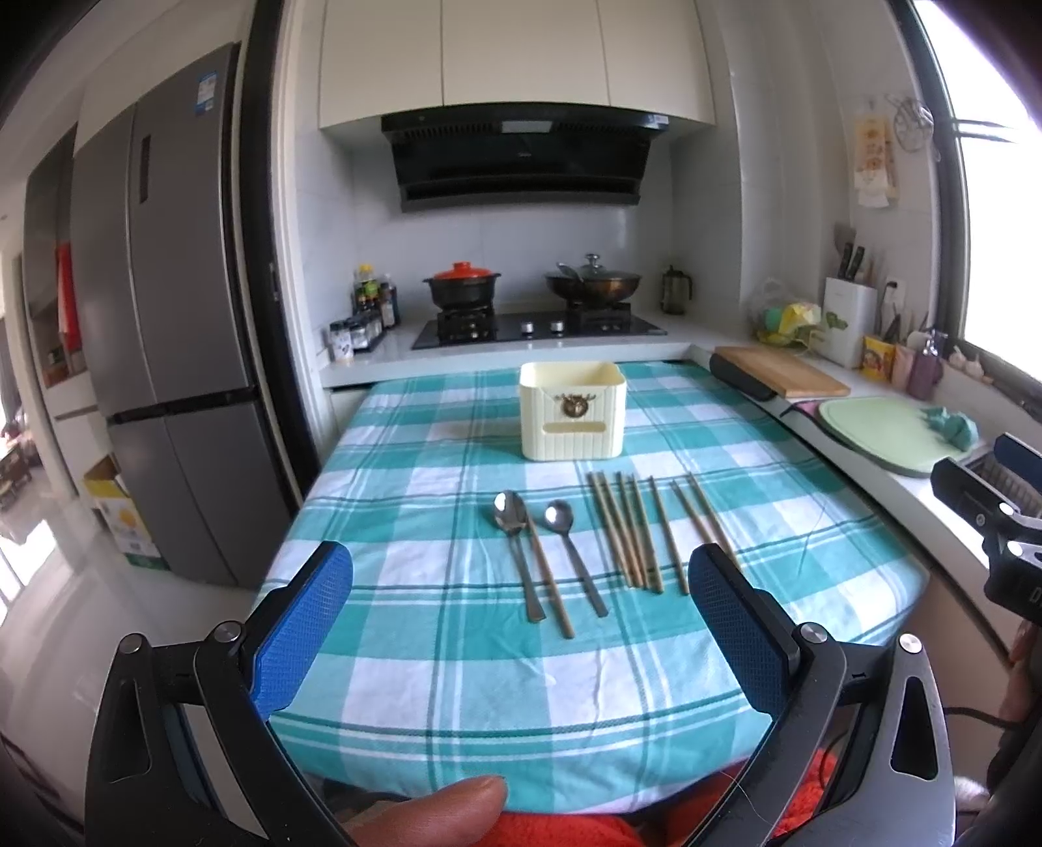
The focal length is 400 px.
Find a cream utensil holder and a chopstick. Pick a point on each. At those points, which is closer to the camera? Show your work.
Cream utensil holder: pixel (573, 404), depth ≈ 59.7 cm
Chopstick: pixel (667, 530), depth ≈ 47.4 cm
Depths: 47.4 < 59.7
Closer to the camera: chopstick
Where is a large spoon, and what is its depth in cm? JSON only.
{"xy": [508, 507], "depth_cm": 51.0}
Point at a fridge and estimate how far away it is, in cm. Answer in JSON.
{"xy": [171, 462], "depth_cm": 99.0}
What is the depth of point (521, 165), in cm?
117.5
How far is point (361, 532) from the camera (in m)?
0.498
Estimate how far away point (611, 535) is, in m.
0.470
